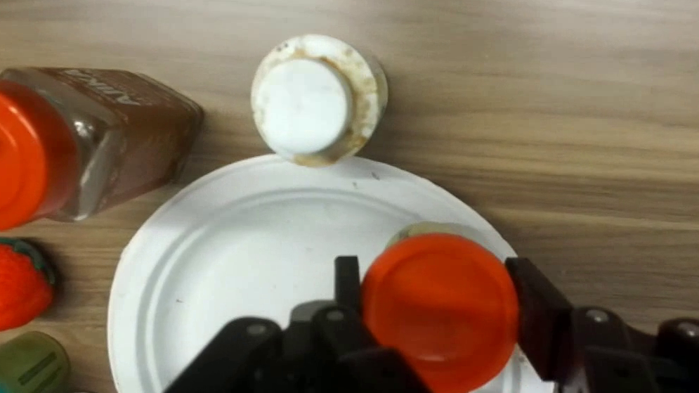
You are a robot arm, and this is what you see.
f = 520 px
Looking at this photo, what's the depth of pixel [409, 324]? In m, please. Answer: About 0.157 meters from the camera.
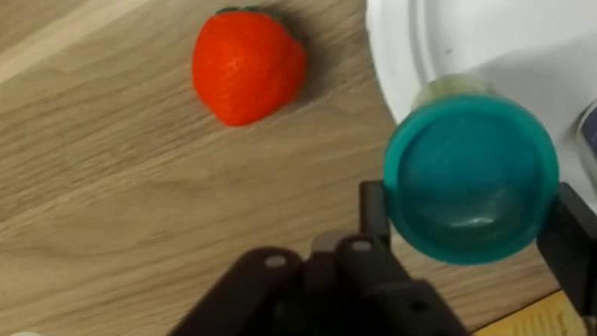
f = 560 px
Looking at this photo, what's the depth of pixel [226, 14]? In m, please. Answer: About 0.223 meters from the camera.
